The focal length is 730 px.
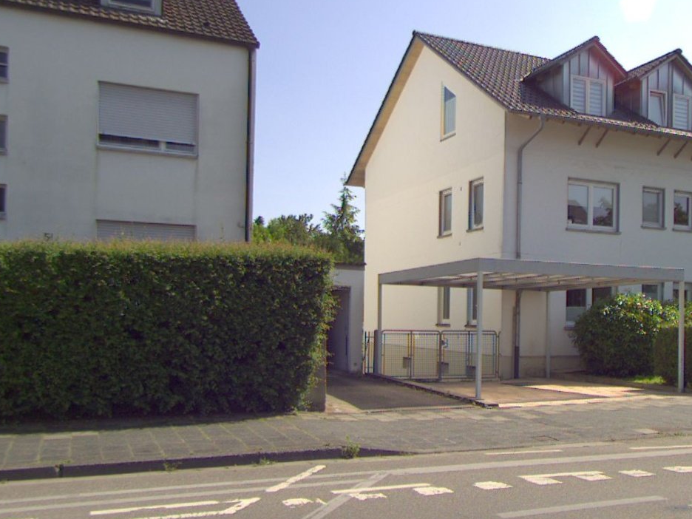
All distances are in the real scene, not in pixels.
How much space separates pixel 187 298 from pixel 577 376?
418 inches

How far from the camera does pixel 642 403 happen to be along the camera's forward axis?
12220 mm

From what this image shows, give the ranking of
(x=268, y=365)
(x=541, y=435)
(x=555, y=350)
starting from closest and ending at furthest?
(x=541, y=435) → (x=268, y=365) → (x=555, y=350)

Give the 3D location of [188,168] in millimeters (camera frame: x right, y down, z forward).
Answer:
(-3537, -1965, 17104)

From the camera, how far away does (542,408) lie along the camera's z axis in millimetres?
11462

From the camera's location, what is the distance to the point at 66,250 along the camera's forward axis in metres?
9.93

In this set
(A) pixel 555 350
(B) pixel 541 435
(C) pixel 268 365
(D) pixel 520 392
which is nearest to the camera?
(B) pixel 541 435

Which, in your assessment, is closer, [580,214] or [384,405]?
[384,405]

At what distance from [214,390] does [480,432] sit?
4.04 m

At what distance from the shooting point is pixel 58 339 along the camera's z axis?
32.6ft

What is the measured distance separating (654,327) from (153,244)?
38.3 feet

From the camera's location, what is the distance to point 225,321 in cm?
1072

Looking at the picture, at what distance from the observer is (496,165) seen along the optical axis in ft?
65.9

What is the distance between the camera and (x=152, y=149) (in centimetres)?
1688

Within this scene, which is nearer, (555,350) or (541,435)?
(541,435)

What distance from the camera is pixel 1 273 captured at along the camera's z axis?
31.4 ft

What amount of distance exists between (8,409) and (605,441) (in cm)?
756

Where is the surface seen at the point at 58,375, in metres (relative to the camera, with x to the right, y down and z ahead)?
(-3.82, 1.51, 10.02)

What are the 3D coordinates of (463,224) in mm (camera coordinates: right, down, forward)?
(3546, -1008, 21755)

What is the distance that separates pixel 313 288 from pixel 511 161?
425 inches

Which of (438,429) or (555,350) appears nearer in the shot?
(438,429)

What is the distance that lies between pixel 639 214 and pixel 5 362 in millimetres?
18104

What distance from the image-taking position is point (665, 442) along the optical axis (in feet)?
28.0
